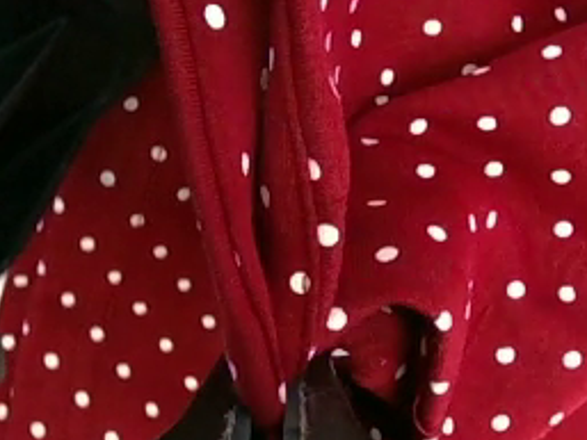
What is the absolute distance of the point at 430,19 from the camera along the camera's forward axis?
0.176 meters

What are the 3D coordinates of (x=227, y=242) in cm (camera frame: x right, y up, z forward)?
(-0.9, -0.3, 12.6)

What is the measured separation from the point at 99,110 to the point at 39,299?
5.0 centimetres

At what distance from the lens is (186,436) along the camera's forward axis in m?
0.101

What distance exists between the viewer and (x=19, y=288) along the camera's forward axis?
0.205 m

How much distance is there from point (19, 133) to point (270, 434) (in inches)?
3.28

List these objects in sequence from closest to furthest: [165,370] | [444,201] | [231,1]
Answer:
[231,1], [444,201], [165,370]

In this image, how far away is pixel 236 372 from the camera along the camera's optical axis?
0.121 m

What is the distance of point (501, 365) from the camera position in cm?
18.1

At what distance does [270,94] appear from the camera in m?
0.134

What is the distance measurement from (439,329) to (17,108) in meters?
0.083

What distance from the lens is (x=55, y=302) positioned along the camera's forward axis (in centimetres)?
20.3

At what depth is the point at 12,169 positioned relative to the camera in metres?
0.161

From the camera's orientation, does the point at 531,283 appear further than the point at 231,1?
Yes

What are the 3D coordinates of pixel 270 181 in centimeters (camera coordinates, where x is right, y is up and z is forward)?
(-0.3, 0.6, 13.3)

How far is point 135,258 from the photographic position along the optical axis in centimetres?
19.8

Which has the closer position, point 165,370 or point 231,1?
point 231,1

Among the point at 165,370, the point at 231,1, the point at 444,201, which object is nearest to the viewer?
the point at 231,1

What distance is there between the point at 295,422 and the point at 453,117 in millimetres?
85

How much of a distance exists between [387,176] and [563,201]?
0.035 metres

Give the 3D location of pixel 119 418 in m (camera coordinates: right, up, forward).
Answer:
(-0.040, -0.045, 0.206)
